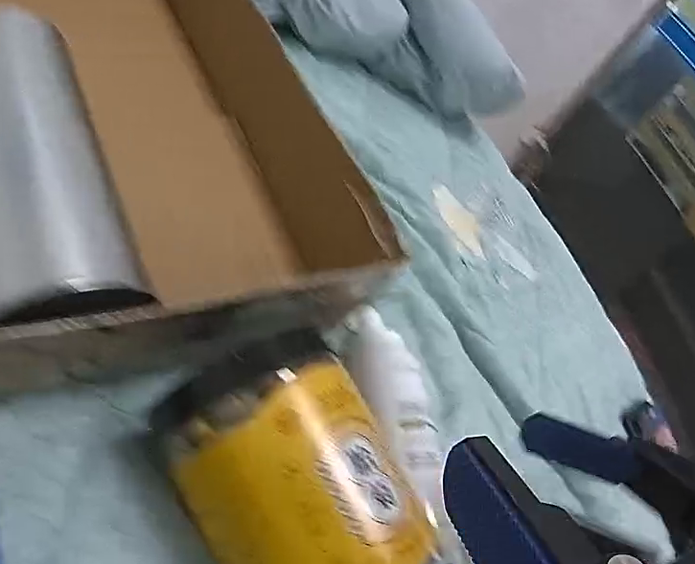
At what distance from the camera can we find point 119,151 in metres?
0.348

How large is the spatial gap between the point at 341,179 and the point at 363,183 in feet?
0.059

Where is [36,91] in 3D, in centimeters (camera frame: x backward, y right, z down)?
(-22.6, -13.4, -8.6)

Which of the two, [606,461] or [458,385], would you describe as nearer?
[606,461]

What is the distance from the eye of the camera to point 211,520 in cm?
23.1

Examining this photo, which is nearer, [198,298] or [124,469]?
[124,469]

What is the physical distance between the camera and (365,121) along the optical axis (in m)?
0.570

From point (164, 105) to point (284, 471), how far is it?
0.288m

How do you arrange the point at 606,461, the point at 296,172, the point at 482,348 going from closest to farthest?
1. the point at 606,461
2. the point at 296,172
3. the point at 482,348

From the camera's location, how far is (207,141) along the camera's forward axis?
1.325 feet

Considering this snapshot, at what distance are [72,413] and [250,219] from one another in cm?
18.3

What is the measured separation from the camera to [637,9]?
2110mm

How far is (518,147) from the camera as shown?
2.646m

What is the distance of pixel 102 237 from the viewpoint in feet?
0.682

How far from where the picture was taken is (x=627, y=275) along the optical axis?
252.4 cm

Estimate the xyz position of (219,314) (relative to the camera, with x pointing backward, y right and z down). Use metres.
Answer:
(-0.254, -0.056, 0.014)

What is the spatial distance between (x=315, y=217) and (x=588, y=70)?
7.970ft

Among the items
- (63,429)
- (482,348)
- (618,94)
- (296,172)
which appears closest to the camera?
(63,429)

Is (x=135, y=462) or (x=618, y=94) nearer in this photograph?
(x=135, y=462)

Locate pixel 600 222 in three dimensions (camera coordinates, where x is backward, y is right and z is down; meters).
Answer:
(-2.582, 1.200, -0.264)

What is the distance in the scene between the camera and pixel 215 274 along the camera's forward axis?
34.3 cm

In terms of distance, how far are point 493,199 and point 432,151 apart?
0.290 feet

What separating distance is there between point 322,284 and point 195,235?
0.343 feet
